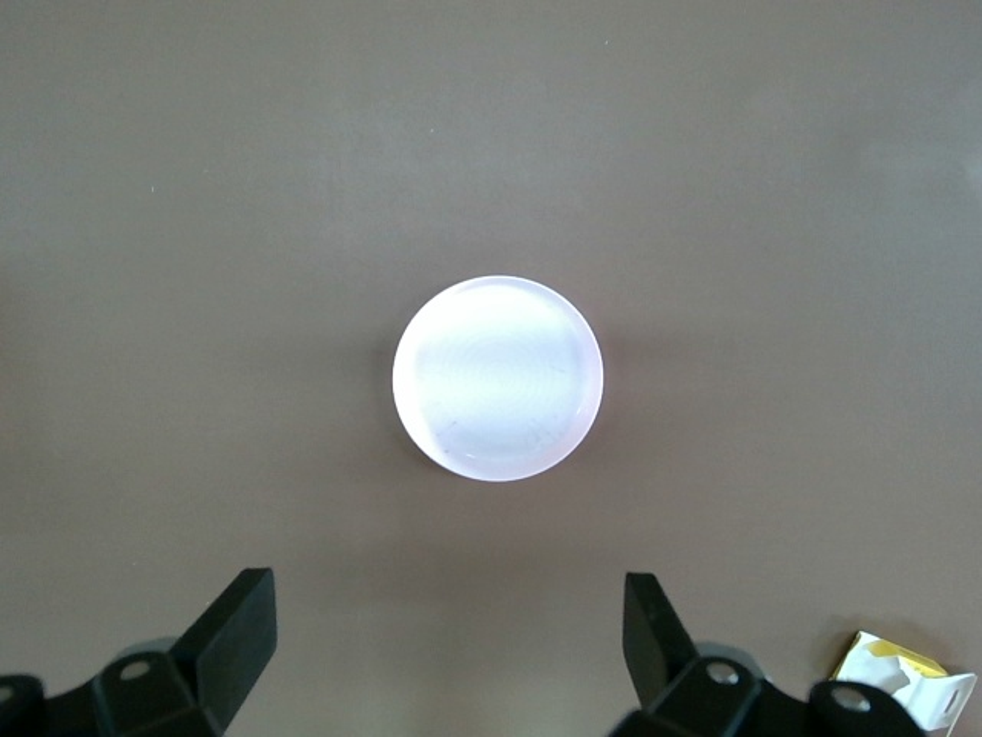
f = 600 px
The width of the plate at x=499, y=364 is 18 cm.
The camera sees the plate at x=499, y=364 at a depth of 53 cm.
